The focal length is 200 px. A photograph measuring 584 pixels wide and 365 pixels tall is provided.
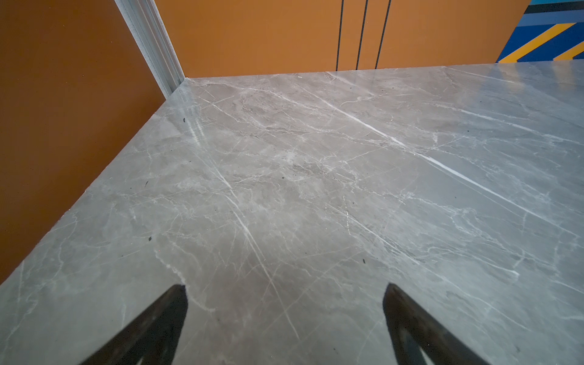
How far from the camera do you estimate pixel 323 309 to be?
0.495 feet

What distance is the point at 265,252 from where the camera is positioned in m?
0.182

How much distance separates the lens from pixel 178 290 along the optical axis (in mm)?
84

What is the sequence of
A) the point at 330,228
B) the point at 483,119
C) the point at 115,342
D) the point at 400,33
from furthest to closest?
the point at 400,33 > the point at 483,119 > the point at 330,228 > the point at 115,342

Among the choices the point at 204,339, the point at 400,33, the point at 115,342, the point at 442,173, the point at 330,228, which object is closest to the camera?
the point at 115,342

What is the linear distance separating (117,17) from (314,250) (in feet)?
1.466

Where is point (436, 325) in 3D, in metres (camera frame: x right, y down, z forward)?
(0.052, 0.047, 0.070)

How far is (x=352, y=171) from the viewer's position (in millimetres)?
234

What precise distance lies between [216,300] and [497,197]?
0.270 metres

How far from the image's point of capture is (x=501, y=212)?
186mm

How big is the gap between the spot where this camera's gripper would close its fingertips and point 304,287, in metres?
0.075

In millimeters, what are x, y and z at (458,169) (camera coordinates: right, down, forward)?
(188, -9, 222)

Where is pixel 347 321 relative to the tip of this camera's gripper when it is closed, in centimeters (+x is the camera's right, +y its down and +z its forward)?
(4.5, 4.3, 5.0)

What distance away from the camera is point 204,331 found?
0.149 m

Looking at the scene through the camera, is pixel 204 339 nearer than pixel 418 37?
Yes

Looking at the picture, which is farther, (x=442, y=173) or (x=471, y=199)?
(x=442, y=173)

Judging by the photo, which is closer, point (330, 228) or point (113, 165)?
point (330, 228)

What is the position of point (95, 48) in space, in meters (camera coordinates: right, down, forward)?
(-0.274, -0.177, 0.297)

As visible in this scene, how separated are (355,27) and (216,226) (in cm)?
37.5

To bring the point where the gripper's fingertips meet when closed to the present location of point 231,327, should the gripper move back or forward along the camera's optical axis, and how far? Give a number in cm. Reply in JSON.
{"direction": "forward", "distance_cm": 5.5}

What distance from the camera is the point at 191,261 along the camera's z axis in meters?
0.183

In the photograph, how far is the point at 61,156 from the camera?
0.258 meters

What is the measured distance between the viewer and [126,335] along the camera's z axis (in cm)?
6.3

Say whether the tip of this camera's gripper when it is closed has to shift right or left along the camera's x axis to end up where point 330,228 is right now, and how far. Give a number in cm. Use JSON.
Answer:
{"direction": "right", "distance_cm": 4.3}

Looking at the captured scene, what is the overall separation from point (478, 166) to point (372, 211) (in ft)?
0.439

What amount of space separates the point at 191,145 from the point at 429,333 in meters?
0.301

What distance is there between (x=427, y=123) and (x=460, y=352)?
11.09 inches
